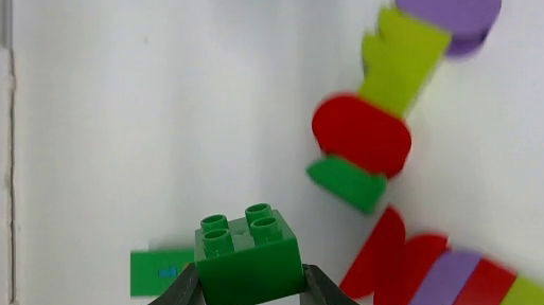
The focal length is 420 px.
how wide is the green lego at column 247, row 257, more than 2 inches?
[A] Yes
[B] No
B

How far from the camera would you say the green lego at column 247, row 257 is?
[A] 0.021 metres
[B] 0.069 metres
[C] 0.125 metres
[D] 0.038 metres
C

